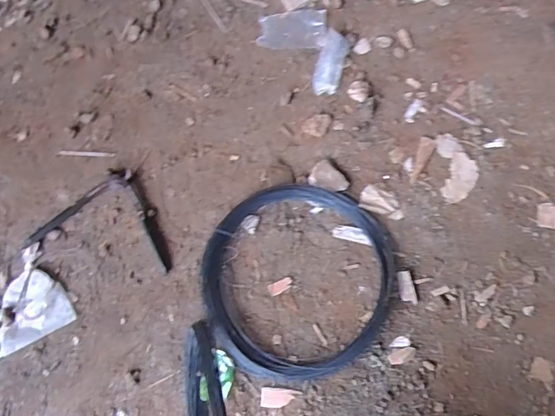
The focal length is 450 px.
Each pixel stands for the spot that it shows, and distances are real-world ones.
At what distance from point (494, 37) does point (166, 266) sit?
77.4cm

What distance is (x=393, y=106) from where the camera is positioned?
86.5cm

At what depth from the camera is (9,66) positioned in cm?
93.2

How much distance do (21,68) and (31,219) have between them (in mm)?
346

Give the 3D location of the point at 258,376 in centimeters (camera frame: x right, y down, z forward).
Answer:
(-2.7, 24.5, 64.8)

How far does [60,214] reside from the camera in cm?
77.4

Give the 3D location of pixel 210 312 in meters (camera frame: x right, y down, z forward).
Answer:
(-0.106, 0.166, 0.703)

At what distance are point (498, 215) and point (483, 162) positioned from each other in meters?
0.102

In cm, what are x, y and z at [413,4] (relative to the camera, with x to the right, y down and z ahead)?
(29.2, -43.6, 97.3)

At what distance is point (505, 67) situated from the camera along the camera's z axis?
87.3 cm

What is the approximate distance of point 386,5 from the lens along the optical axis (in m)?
0.972

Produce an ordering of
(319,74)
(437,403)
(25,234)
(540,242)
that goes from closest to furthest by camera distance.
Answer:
(437,403)
(540,242)
(25,234)
(319,74)

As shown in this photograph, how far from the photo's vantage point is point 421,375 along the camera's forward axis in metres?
0.650

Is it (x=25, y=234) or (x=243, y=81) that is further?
(x=243, y=81)

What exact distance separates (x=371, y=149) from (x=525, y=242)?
11.56 inches

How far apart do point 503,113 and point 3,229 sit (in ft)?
3.018

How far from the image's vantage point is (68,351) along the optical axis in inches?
27.70

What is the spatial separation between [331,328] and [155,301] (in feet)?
0.939

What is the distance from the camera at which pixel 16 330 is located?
0.722 meters

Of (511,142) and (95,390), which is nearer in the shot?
(95,390)

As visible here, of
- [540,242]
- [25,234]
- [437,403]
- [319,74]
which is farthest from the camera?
[319,74]

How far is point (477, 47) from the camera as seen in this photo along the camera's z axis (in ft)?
2.960

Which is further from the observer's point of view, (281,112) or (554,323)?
(281,112)
